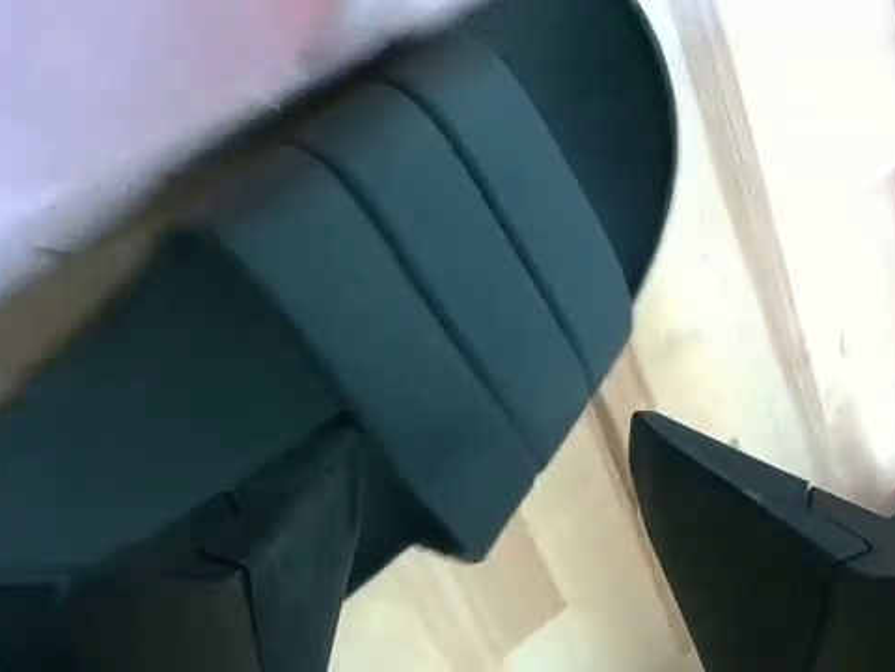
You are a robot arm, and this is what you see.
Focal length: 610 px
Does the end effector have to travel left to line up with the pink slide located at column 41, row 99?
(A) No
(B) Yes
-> (B)
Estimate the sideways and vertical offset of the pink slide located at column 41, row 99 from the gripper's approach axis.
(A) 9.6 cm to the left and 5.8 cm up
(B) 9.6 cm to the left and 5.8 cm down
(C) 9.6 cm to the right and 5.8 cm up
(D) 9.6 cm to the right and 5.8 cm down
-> (A)
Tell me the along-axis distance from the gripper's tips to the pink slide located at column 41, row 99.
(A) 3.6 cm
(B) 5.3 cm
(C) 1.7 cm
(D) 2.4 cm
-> (A)
